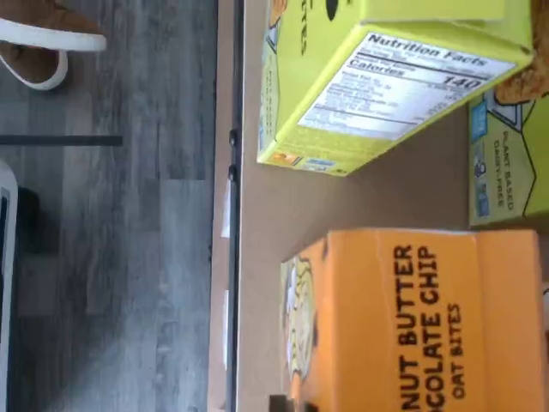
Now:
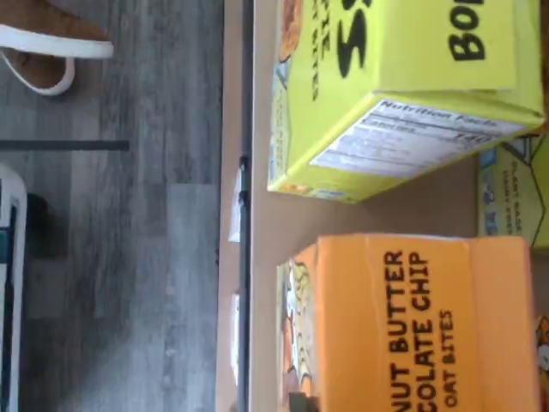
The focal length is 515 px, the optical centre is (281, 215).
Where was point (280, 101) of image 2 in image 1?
[269, 68]
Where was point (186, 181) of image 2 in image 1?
[179, 177]
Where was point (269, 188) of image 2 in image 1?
[259, 160]
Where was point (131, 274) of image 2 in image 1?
[123, 270]
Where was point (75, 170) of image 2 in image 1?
[68, 165]
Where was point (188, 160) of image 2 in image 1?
[181, 156]
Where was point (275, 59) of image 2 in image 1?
[265, 28]
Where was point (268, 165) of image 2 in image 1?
[258, 135]
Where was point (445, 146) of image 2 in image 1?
[435, 95]
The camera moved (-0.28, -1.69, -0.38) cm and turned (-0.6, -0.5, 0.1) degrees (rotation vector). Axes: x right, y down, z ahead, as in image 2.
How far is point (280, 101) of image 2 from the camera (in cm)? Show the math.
Same point in image 1: (269, 68)
Lens distortion: small
Without the rotation = (269, 68) rotated by (0.6, 0.5, -0.1) degrees = (273, 62)
Shift in y = 62 - 101 = -39 px
Pixels from centre = 62 - 215 = -153 px
Depth = (focal length × move down - pixels from centre × move ahead) / shift = (515 × (-1.69) - (-153) × (-0.38)) / (-39) = (-870.35 - 58.14) / (-39) = -928.49 / (-39) = 23.8 cm
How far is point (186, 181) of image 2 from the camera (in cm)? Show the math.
Same point in image 1: (179, 177)
Lens distortion: small
Without the rotation = (179, 177) rotated by (0.6, 0.5, -0.1) degrees = (184, 172)
Shift in y = 172 - 181 = -9 px, too small to triangulate
Estimated depth ≈ 99.6 cm
